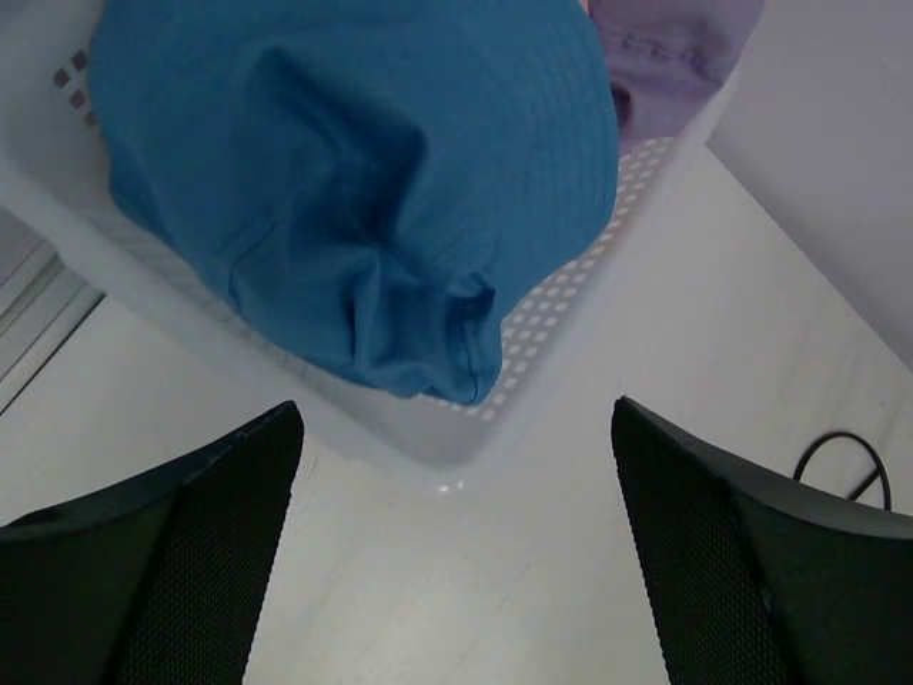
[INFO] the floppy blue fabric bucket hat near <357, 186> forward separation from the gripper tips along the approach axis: 3.6 inches
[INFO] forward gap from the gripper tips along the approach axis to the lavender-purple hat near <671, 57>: 7.5 inches
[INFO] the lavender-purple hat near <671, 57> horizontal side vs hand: right
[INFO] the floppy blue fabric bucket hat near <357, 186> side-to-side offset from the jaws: left by 1.4 inches
